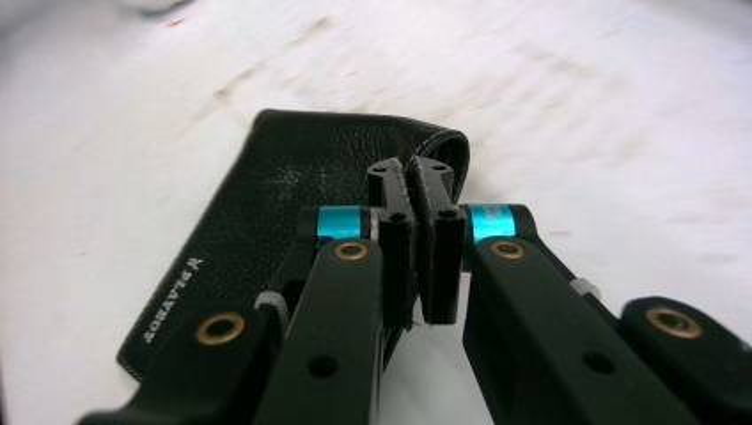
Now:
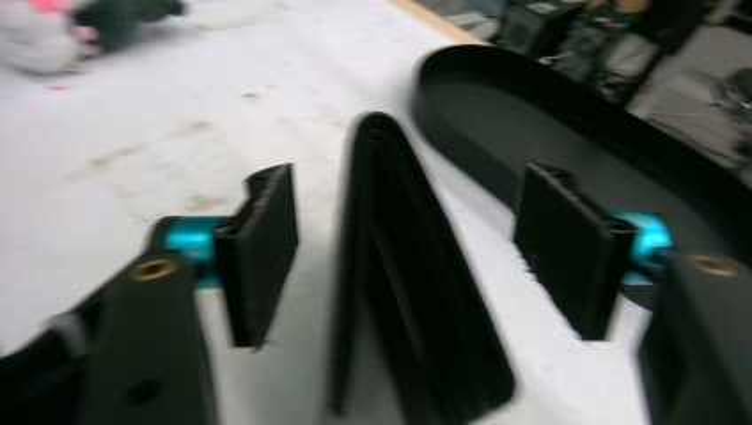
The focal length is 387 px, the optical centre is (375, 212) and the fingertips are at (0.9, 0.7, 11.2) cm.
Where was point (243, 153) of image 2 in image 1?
[377, 45]
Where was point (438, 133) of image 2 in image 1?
out of view
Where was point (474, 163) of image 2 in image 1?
out of view
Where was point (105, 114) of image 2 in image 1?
[221, 38]
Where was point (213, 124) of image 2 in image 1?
[335, 19]
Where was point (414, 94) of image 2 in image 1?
out of view
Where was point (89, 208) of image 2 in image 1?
[220, 146]
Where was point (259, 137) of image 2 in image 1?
[394, 20]
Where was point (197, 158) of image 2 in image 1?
[324, 64]
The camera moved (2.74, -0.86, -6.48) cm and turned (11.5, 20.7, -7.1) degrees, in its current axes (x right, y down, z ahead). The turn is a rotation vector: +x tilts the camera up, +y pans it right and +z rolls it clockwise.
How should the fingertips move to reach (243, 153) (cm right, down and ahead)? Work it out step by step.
In image 1: (377, 45)
Lens distortion: small
Without the rotation = (377, 45) rotated by (-11.5, -20.7, 7.1) degrees = (252, 118)
Shift in y = 118 - 153 = -35 px
Pixels from centre = 118 - 212 = -94 px
Depth = (focal length * move down - pixels from centre * move ahead) / shift = (387 * (-0.86) - (-94) * (-6.48)) / (-35) = (-332.82 - 609.12) / (-35) = -941.94 / (-35) = 26.9 cm
Right of the camera = (x - centre x) * depth / focal length = (243 - 375) * 26.9 / 387 = -9.2 cm
Down from the camera = (y - centre y) * depth / focal length = (153 - 212) * 26.9 / 387 = -4.1 cm
Offset = (right, down, depth) - fingertips = (-9.2, -4.1, 26.9) - (0.9, 0.7, 11.2) = (-10.1, -4.8, 15.7) cm
Between the fingers? no
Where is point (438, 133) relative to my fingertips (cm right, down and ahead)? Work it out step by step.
In image 1: out of view, so can't triangulate
Estimated depth ≈ 28.8 cm
Right of the camera = (x - centre x) * depth / focal length = (438 - 375) * 28.8 / 387 = 4.7 cm
Down from the camera = (y - centre y) * depth / focal length = (133 - 212) * 28.8 / 387 = -5.9 cm
Offset = (right, down, depth) - fingertips = (4.7, -5.9, 28.8) - (0.9, 0.7, 11.2) = (3.8, -6.6, 17.6) cm
Between the fingers? no
